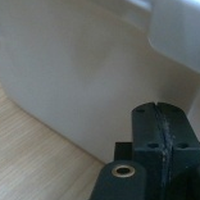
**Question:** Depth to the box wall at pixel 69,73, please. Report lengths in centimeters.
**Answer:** I'd say 13.5 cm.

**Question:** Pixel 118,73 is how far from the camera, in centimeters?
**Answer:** I'd estimate 10.5 cm.

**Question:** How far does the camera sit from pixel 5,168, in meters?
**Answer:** Close to 0.179 m.

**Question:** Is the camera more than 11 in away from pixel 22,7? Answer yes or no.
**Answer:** no

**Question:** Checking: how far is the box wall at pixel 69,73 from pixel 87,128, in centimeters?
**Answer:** Around 4.4 cm, point to point.

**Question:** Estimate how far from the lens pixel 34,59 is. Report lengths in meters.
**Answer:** The camera is 0.157 m from pixel 34,59.

